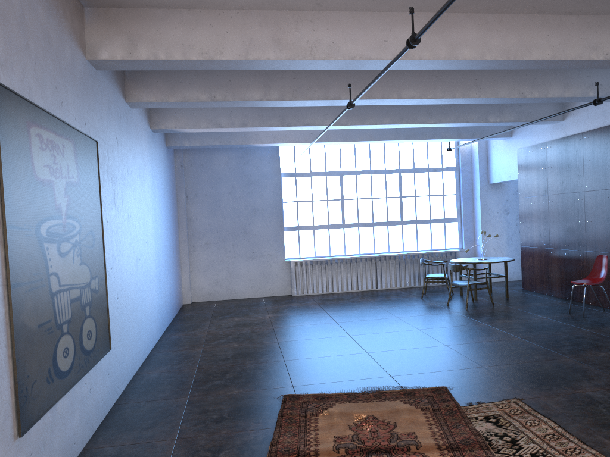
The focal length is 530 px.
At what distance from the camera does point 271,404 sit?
5.17 m

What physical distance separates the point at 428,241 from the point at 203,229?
18.6 ft

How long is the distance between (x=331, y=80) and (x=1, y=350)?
18.3 ft

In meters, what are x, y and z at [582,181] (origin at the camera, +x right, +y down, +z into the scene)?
(4.67, -1.08, 9.67)

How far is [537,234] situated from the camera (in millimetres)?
11205

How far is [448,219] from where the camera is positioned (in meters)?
13.7

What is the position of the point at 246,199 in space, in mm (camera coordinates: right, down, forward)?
(-1956, -974, 12712)

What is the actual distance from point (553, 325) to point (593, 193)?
281cm

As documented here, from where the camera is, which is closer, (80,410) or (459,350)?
(80,410)

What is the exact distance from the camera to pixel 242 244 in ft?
41.7

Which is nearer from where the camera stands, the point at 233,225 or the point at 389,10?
the point at 389,10

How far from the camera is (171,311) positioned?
10.3 m

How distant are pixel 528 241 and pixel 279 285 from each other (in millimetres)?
5832

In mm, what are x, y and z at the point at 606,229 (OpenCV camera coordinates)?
(4813, -183, 9092)

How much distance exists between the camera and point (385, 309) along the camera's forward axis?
10273mm

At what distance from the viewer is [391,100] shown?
759 centimetres

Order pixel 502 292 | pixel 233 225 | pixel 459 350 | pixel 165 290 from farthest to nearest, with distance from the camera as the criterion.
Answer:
pixel 233 225 → pixel 502 292 → pixel 165 290 → pixel 459 350

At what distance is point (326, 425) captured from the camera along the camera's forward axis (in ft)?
14.8

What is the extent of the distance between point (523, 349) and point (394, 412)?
279 cm

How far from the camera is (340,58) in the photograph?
5.55 m

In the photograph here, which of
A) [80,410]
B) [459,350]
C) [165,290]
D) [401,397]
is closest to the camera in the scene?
[80,410]

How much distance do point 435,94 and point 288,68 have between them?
8.98 ft

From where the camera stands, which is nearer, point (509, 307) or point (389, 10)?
point (389, 10)
